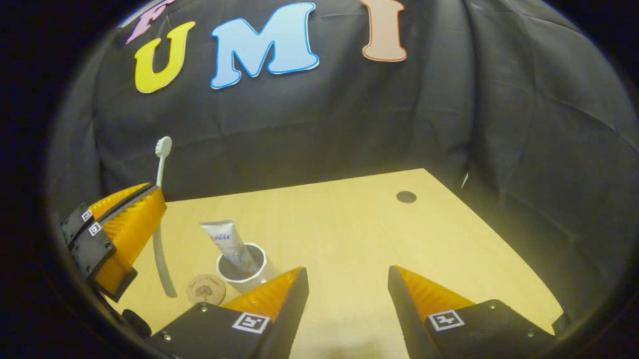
The distance from the camera to point x=267, y=146 comes out to 0.594 m.
Point x=476, y=85 has a depth from the camera of 0.439 m.
Point x=233, y=302 sits 0.088 m from the camera.
The range from the camera to point x=391, y=286 is 0.124 m.
Point x=454, y=106 is farther from the camera than point x=481, y=272 by 0.290 m.
